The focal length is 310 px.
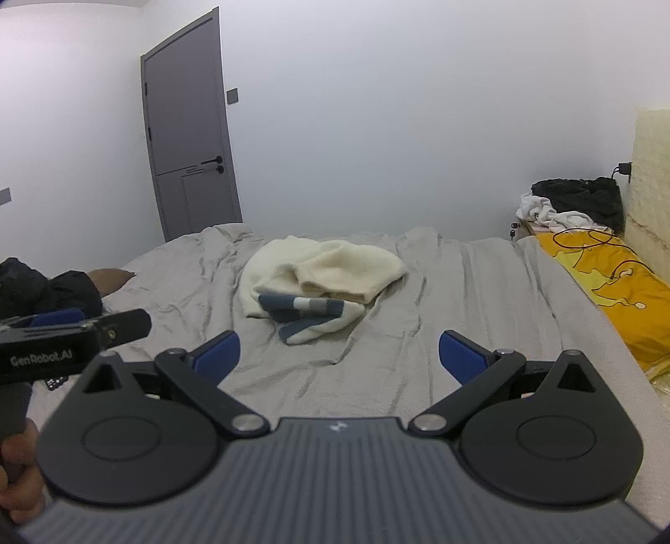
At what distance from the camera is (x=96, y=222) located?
1.813 m

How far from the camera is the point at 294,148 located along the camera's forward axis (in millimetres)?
1620

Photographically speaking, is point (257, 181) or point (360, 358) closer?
point (360, 358)

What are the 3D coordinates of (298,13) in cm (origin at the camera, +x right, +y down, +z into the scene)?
(-23.2, -135.0, 127.0)

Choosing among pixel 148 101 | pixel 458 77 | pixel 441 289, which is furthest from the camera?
pixel 148 101

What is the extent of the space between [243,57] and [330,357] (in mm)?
1813

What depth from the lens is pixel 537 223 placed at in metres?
1.056

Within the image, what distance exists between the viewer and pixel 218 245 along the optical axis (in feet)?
3.726

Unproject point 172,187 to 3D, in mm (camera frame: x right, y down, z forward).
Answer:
(-1348, -602, 2166)

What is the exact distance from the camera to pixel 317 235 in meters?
1.765

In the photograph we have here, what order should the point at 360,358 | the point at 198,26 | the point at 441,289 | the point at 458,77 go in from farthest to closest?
the point at 198,26
the point at 458,77
the point at 441,289
the point at 360,358

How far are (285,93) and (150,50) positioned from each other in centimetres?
151.8

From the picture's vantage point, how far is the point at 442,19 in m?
1.019

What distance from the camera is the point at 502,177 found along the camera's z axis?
1.192m

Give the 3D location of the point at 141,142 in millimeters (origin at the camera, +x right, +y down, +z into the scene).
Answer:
(-1677, -1008, 2069)

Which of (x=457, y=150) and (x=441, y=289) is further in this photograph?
(x=457, y=150)

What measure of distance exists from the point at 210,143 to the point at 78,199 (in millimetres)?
1140

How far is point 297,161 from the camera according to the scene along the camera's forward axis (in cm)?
164.3

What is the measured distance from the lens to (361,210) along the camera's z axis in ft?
5.170

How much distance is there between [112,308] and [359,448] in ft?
3.579

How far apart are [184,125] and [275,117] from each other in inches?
33.03

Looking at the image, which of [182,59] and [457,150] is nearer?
[457,150]

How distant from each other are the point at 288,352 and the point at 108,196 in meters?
2.276
